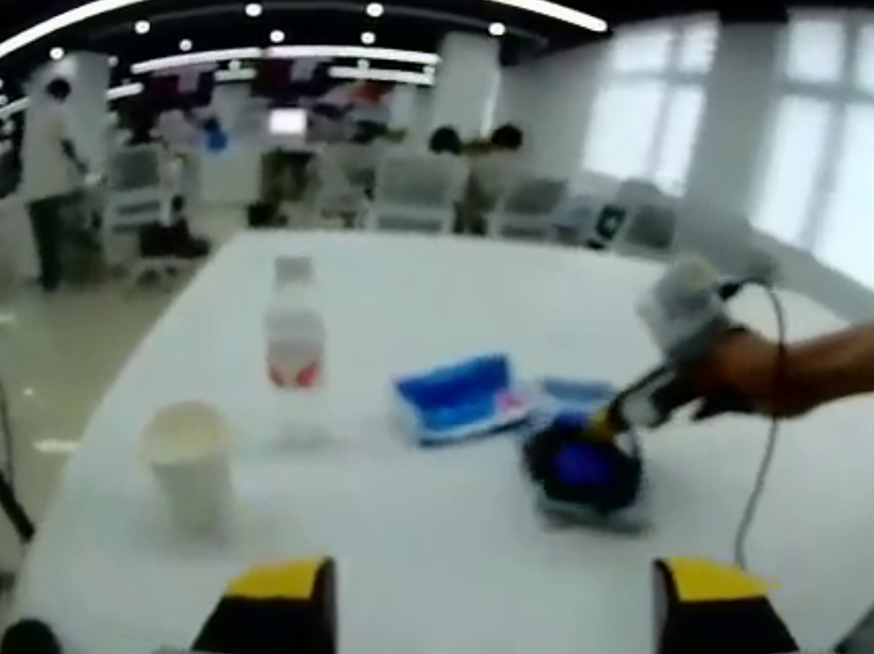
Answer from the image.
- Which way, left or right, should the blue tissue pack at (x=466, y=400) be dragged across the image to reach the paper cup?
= left
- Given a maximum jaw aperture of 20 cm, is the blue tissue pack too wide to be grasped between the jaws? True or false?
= false
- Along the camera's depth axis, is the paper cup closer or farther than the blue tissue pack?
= closer
